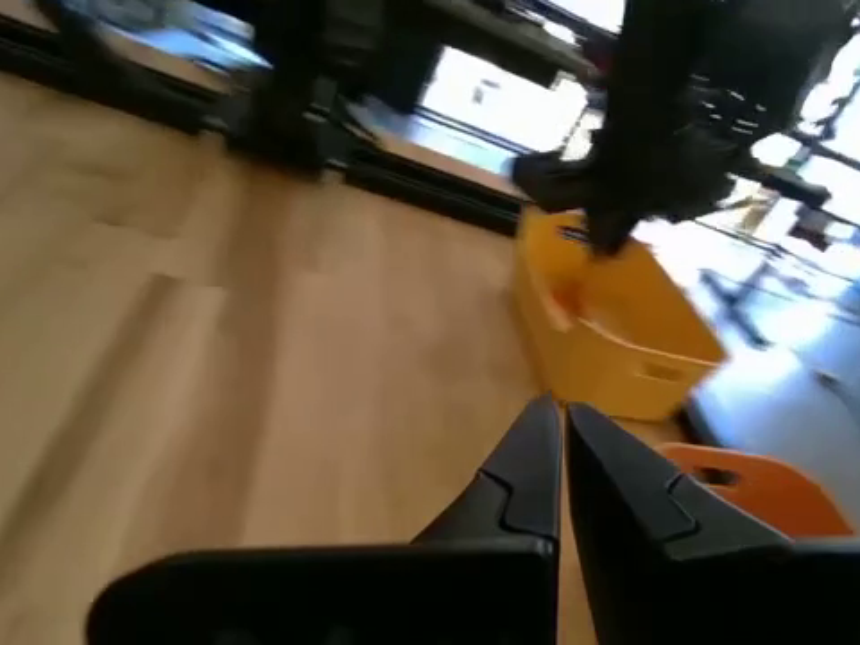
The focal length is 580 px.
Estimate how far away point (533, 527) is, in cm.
6.0
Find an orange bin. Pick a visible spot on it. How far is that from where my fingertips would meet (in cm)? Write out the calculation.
Where the fingertips would meet: pixel (576, 421), depth ~ 10.9 cm
Orange bin: pixel (626, 348), depth ~ 41.1 cm
Forward = object depth - fingertip depth = 41.1 - 10.9 = 30.2 cm
Right of the fingertips ~ 6.5 cm
Down from the fingertips ~ 0.0 cm
Total distance = sqrt(forward**2 + right**2 + down**2) = sqrt(30.2**2 + 6.5**2 + 0.0**2) = 30.9 cm
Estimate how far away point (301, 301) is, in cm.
41.2
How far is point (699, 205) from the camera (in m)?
0.393
